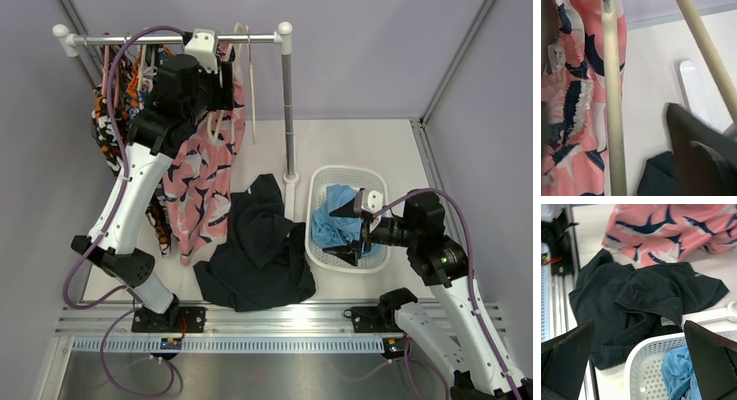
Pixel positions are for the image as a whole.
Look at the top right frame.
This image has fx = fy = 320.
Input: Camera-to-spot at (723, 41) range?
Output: 0.688 meters.
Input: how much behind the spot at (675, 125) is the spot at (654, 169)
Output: 0.427 meters.
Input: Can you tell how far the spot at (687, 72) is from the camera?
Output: 0.629 meters.
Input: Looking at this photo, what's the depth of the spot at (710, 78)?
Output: 0.650 meters.
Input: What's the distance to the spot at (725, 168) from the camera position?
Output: 0.080 meters.
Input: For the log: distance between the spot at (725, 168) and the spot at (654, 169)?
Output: 0.487 meters.
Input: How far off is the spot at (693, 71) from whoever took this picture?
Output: 0.631 meters.
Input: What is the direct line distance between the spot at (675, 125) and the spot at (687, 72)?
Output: 0.509 meters.
